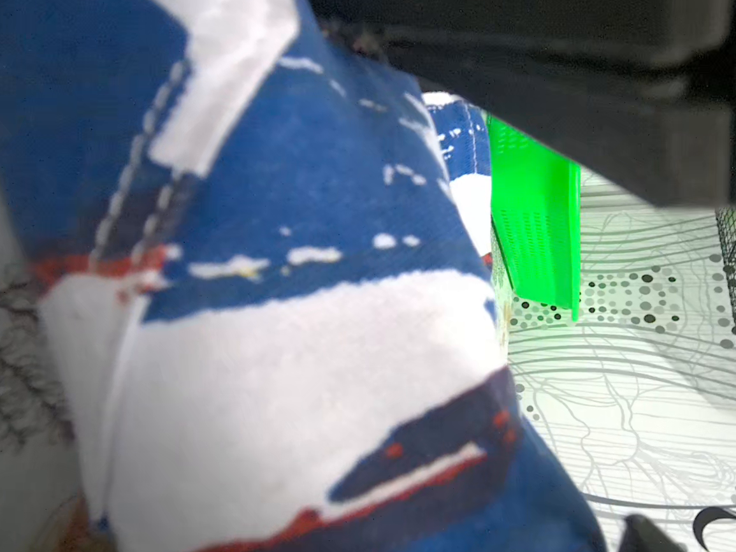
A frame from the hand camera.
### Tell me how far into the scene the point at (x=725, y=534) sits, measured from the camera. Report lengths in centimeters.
47.5 cm.

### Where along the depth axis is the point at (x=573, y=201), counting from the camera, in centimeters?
40.3 cm.

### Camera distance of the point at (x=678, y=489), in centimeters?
51.6 cm.

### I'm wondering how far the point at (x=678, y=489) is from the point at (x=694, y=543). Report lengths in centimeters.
5.9 cm.

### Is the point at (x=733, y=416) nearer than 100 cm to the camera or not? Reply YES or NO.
YES.

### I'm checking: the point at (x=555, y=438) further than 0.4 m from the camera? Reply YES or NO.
YES.

